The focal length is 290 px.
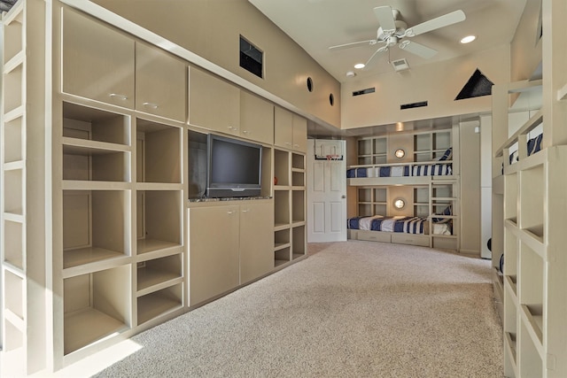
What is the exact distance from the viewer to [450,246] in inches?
205

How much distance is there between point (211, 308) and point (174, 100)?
182cm

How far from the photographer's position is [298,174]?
4684mm

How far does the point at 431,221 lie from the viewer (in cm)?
540

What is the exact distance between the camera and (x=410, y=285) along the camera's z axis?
3186 mm

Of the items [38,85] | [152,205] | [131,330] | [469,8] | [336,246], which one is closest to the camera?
[38,85]

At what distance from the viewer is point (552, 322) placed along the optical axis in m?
0.89

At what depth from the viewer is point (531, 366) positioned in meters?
1.26

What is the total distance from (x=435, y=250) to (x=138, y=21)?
5301mm

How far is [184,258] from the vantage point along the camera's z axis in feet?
8.24

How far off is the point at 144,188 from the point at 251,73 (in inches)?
65.6

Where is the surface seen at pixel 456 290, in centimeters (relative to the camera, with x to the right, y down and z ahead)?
(179, 105, 302)

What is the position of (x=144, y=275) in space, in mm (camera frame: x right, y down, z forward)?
(-1201, 752, 2527)

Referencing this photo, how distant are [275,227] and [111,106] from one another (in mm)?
2380

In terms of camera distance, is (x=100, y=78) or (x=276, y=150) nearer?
(x=100, y=78)

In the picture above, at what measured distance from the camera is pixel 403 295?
2889 millimetres

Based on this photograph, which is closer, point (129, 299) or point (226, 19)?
point (129, 299)

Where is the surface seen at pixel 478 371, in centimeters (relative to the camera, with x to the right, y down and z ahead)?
(112, 105, 167)

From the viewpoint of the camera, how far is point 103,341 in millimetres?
1925

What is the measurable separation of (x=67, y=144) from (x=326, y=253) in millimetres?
3937

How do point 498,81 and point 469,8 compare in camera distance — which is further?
point 498,81

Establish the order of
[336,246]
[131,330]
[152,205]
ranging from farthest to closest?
[336,246] > [152,205] > [131,330]

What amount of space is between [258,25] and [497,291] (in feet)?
11.7
